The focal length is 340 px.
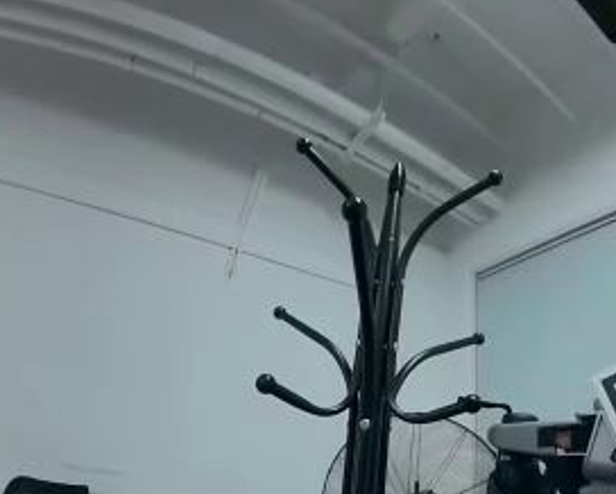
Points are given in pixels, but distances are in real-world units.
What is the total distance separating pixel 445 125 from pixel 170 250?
75.35 inches

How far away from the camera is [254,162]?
6.763 feet

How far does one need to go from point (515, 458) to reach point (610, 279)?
1.363 metres

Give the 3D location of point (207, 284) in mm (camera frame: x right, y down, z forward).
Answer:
(-466, 159, 1664)

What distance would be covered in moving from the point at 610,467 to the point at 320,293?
1707 millimetres

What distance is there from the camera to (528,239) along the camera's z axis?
1621 mm

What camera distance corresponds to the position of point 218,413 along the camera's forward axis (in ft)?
4.639

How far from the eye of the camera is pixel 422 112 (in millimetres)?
2348

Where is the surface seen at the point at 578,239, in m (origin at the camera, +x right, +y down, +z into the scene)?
(1.256, -0.115, 1.322)

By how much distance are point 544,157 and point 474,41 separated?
886 mm

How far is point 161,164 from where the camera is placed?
1855 mm

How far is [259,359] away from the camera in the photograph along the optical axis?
5.185 feet

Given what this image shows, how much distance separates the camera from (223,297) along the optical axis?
65.34 inches

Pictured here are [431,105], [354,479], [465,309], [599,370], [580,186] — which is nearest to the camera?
[354,479]

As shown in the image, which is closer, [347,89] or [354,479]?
[354,479]

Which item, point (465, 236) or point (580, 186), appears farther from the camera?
point (465, 236)

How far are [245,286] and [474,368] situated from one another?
127.7 centimetres

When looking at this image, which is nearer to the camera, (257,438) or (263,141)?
(257,438)

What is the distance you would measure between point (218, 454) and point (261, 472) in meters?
0.203

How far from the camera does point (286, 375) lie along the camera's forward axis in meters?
1.584

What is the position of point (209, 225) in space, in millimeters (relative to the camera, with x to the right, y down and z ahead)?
(-479, -111, 1801)

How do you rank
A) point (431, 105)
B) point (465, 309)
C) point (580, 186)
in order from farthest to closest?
point (431, 105) → point (465, 309) → point (580, 186)

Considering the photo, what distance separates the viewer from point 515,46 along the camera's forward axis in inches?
73.27
